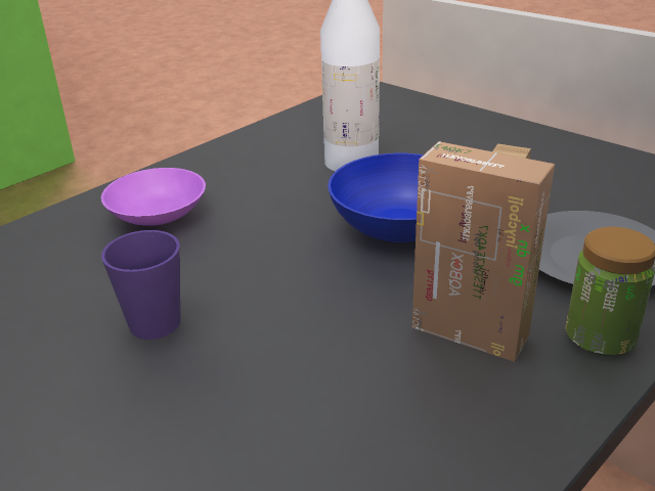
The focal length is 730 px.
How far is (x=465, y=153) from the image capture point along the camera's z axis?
2.021 feet

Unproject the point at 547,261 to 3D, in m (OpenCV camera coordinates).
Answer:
(0.233, 0.017, 0.782)

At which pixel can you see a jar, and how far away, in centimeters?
[611, 289], 62.5 centimeters

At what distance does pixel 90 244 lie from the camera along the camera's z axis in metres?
0.857

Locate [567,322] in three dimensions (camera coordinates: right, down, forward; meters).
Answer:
(0.223, 0.072, 0.684)

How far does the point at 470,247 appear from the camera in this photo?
62.7 centimetres

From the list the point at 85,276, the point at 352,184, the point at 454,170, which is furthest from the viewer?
the point at 352,184

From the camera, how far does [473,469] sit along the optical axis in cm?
56.0

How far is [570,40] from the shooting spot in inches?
43.35

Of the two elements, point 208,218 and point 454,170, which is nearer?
point 454,170

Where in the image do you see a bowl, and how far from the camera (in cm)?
[154, 195], 94.6 cm

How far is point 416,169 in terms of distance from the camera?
0.914 metres

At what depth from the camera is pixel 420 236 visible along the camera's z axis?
2.132 feet

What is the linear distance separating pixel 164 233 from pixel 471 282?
0.967ft

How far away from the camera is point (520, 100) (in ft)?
3.942

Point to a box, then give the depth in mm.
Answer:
(479, 246), 622 mm

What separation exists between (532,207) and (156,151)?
2246 mm

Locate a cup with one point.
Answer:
(146, 286)

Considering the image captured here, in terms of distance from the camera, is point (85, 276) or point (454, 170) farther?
point (85, 276)

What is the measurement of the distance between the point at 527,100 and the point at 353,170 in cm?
43.7

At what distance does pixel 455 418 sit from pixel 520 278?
0.422 ft
